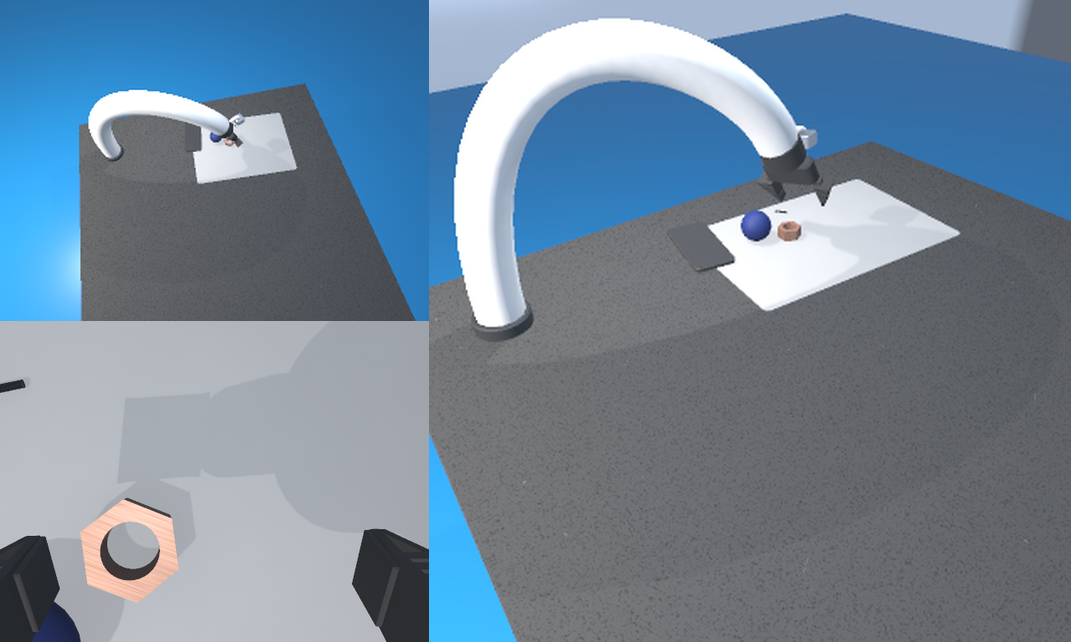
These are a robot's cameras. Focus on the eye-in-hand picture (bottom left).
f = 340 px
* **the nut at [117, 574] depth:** 14.6 centimeters
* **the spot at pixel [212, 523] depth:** 16.9 centimeters
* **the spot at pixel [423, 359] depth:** 18.9 centimeters
